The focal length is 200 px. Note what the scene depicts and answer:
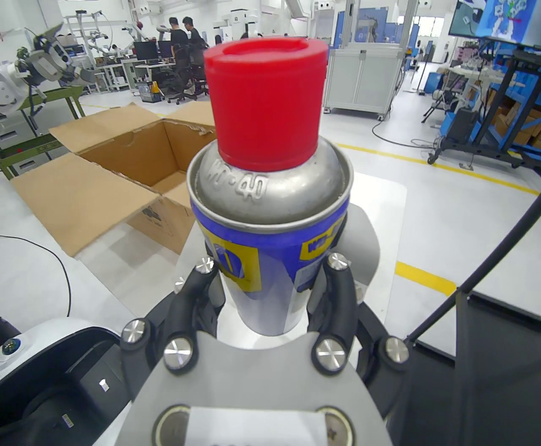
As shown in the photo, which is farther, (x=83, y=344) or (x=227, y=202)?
(x=83, y=344)

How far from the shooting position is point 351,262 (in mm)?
89

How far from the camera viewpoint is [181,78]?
3.89 metres

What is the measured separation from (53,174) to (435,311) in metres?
1.02

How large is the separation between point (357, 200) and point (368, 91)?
127.53 inches

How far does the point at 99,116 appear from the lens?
1.593 ft

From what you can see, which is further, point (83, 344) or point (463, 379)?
point (83, 344)

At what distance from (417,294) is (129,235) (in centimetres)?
121.1

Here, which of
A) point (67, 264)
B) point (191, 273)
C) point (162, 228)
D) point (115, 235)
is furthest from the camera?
point (67, 264)

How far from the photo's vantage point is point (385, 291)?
319mm

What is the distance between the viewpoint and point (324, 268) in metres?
0.09

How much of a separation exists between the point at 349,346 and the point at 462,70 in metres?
3.07

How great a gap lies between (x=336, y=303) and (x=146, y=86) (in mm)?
5255

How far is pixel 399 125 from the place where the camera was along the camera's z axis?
9.226 ft

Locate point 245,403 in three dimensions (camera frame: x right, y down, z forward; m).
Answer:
(-0.005, 0.047, 0.047)

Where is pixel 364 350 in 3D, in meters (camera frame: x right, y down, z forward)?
(0.037, 0.050, 0.071)

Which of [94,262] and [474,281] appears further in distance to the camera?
[474,281]

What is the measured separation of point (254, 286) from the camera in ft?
0.30

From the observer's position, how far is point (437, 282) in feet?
3.19

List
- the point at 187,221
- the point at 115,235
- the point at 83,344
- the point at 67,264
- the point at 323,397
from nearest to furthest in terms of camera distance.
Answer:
the point at 323,397
the point at 187,221
the point at 115,235
the point at 83,344
the point at 67,264

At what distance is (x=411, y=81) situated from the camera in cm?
484.3

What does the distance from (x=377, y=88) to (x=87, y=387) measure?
3871 millimetres

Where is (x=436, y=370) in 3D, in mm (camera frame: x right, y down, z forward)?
(639, 576, 666)
